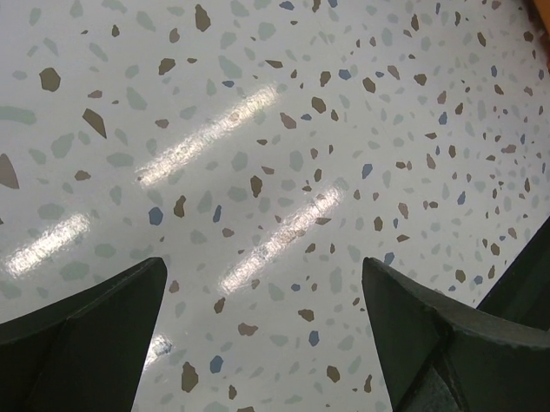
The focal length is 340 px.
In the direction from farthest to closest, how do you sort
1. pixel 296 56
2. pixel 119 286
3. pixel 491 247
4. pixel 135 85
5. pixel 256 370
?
pixel 491 247, pixel 296 56, pixel 256 370, pixel 135 85, pixel 119 286

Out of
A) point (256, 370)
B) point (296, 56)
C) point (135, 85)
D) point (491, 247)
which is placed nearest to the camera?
point (135, 85)

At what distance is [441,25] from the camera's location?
1.380ft

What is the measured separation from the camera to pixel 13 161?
0.26 meters

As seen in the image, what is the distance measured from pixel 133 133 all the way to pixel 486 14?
479 mm

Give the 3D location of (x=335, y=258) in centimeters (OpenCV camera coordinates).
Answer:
(6.4, 5.6, 35.5)

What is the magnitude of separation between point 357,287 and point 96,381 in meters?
0.31

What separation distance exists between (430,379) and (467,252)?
39.7 centimetres

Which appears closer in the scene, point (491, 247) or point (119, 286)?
point (119, 286)

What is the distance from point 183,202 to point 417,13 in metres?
0.36

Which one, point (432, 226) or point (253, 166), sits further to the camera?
point (432, 226)

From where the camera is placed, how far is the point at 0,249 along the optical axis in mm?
255

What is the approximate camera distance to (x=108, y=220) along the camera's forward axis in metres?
0.28

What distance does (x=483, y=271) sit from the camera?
1.410 ft

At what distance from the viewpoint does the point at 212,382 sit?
12.03 inches

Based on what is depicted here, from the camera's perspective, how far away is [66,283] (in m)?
0.27

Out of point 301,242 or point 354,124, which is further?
point 354,124

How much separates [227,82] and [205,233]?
0.471 feet

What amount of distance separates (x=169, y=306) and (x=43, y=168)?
151 mm

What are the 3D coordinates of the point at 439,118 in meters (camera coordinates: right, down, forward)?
(0.203, -0.108, 0.413)

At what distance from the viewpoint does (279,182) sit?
336mm

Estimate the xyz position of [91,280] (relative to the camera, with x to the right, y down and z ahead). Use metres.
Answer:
(-0.149, 0.061, 0.275)

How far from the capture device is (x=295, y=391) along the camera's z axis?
0.33m
